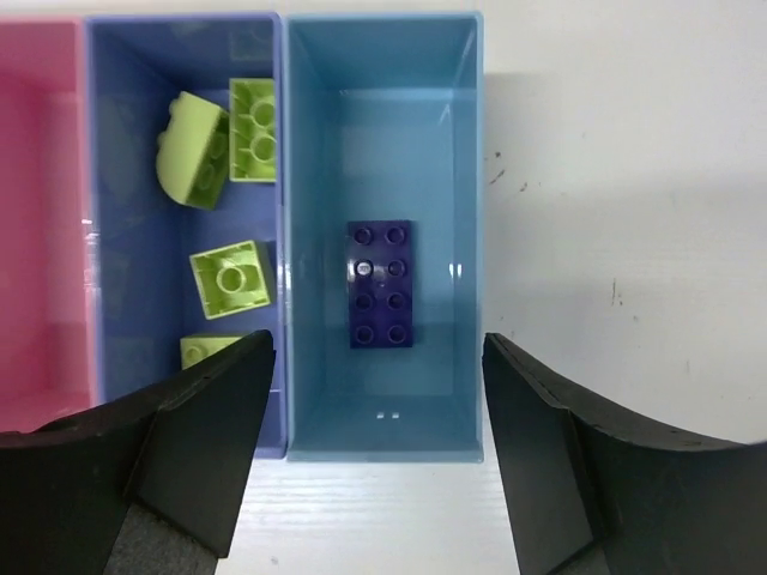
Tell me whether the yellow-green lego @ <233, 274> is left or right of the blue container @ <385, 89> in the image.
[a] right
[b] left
b
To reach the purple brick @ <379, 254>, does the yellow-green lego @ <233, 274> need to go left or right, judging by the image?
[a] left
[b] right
b
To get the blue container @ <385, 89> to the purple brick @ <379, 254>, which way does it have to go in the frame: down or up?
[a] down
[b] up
a
